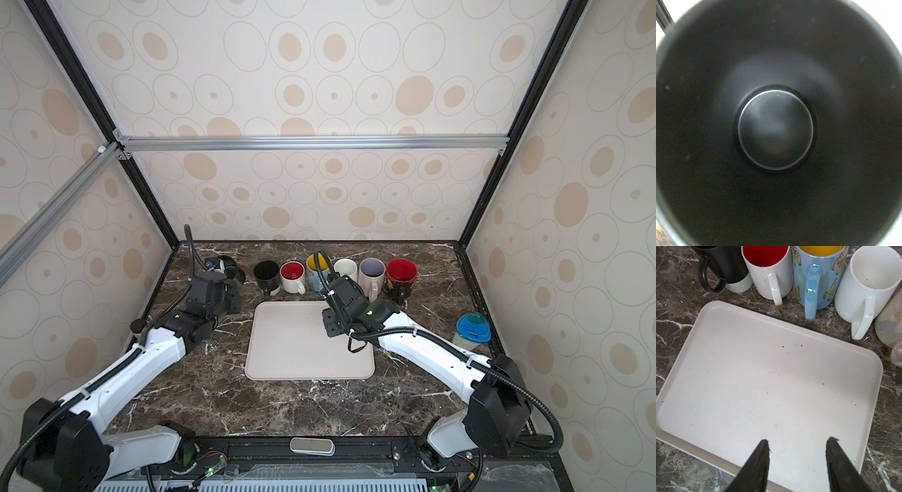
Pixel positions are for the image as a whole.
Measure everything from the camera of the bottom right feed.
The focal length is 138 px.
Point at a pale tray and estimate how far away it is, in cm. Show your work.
Location: (750, 377)
Opposite edges: (670, 371), (868, 437)
Size in the image = √((868 − 670)² + (437 − 371)²) = 209 px
Real size ≈ 38.1 cm
Depth = focal length × real size / size in the image = 138 × 38.1 / 209 = 25.2 cm
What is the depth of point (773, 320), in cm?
28.3
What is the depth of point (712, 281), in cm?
31.9
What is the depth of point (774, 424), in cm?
25.0
